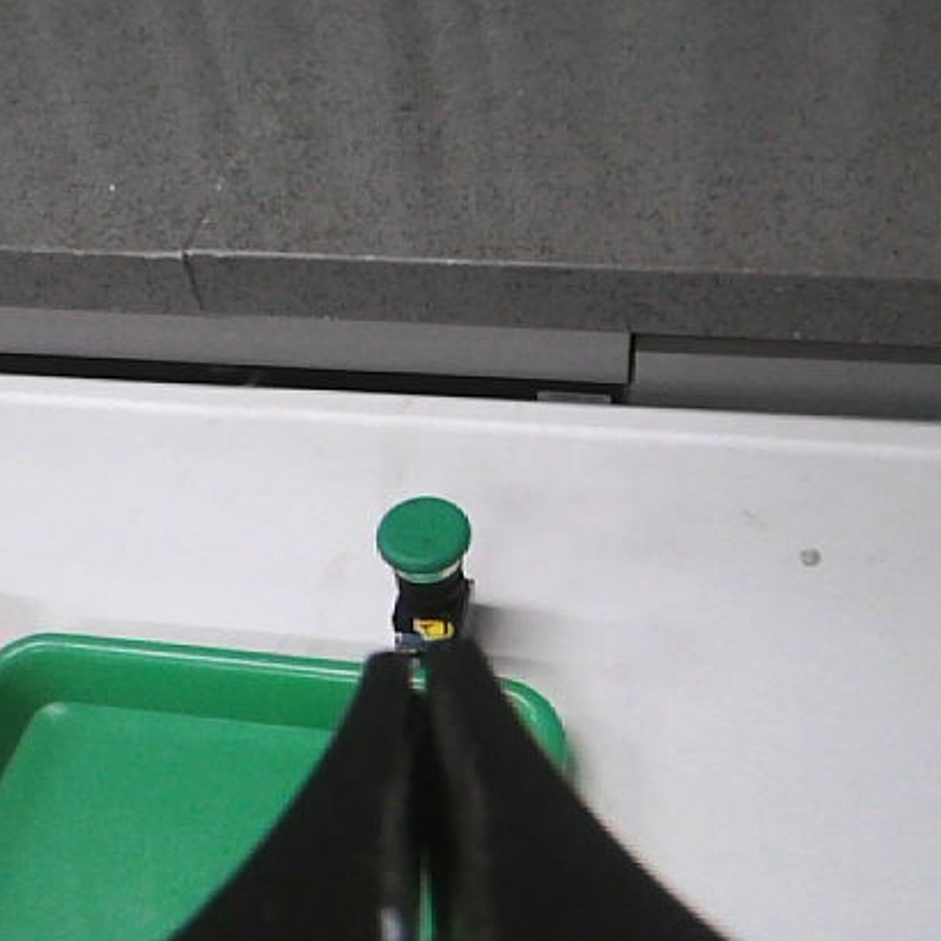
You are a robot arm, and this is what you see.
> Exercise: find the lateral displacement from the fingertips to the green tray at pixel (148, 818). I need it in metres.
I'd say 0.111 m left.
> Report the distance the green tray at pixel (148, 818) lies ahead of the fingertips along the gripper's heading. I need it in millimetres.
272 mm more.
